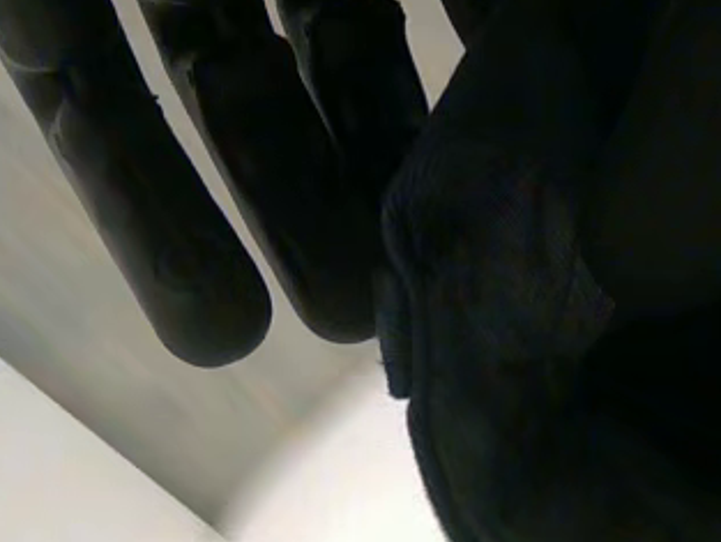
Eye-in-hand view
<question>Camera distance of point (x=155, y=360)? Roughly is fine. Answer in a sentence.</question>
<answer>Point (x=155, y=360) sits 0.62 m from the camera.</answer>
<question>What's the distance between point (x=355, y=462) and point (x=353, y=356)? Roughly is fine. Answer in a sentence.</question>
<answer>The distance of point (x=355, y=462) from point (x=353, y=356) is about 0.10 m.</answer>
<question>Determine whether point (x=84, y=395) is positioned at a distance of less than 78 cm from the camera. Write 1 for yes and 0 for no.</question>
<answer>1</answer>
